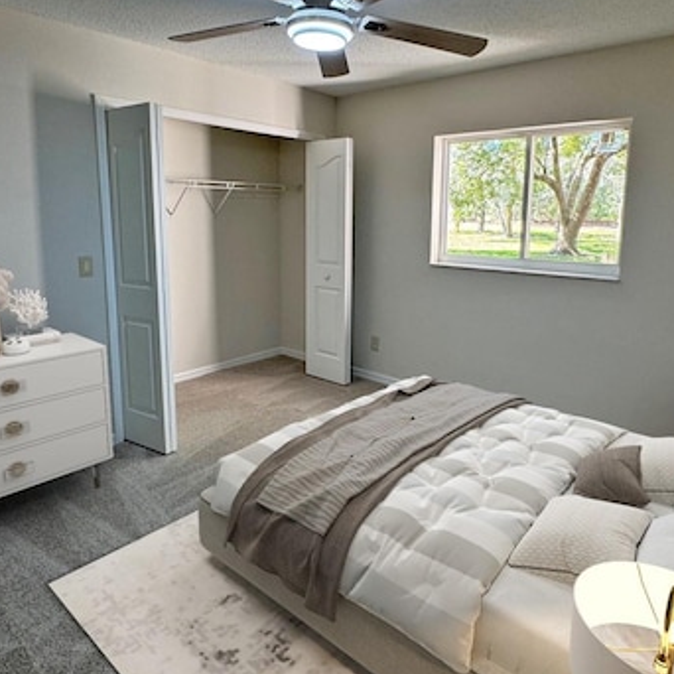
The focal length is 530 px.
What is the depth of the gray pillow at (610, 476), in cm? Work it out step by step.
Edges: (571, 486), (644, 486)
Real span ≈ 24.7 cm
Apparent span = 644 - 571 = 73 px
Distance from the camera = focal length · real span / apparent span = 530 · 24.7 / 73 = 179.3 cm
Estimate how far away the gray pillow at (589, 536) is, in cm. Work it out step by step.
Edges: (524, 535), (635, 557)
Real span ≈ 32.1 cm
Apparent span = √((635 - 524)² + (557 - 535)²) = 113 px
Distance from the camera = focal length · real span / apparent span = 530 · 32.1 / 113 = 150.6 cm
